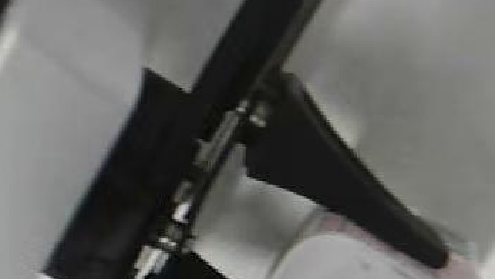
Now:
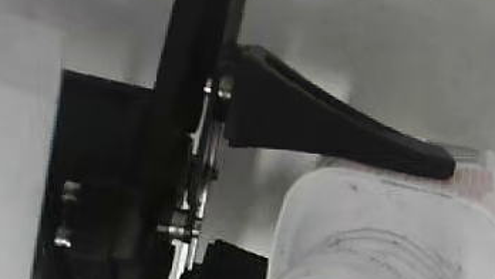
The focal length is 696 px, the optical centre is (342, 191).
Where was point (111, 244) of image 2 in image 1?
[100, 240]
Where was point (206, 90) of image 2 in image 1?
[239, 109]
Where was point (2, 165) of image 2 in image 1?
[50, 162]
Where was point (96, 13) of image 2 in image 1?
out of view
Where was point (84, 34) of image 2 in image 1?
out of view
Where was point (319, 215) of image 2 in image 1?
[321, 277]
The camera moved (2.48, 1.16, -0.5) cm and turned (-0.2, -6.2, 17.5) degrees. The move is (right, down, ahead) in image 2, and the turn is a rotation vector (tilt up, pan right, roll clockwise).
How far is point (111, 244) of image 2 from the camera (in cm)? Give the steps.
Same point in image 1: (100, 240)
Lens distortion: small
Corrected for the turn = (100, 240) rotated by (0.2, 6.2, -17.5) degrees = (205, 293)
Shift in x = 205 - 111 = 94 px
Pixels from centre = 205 - 342 = -137 px
Depth = (focal length × move right - pixels from centre × move ahead) / shift = (696 × 2.48 - (-137) × (-0.5)) / 94 = (1726.08 - 68.5) / 94 = 1657.58 / 94 = 17.6 cm
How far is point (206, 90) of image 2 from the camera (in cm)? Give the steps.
Same point in image 1: (239, 109)
Lens distortion: small
Corrected for the turn = (239, 109) rotated by (0.2, 6.2, -17.5) degrees = (294, 131)
Shift in x = 294 - 206 = 88 px
Pixels from centre = 294 - 342 = -48 px
Depth = (focal length × move right - pixels from centre × move ahead) / shift = (696 × 2.48 - (-48) × (-0.5)) / 88 = (1726.08 - 24) / 88 = 1702.08 / 88 = 19.3 cm
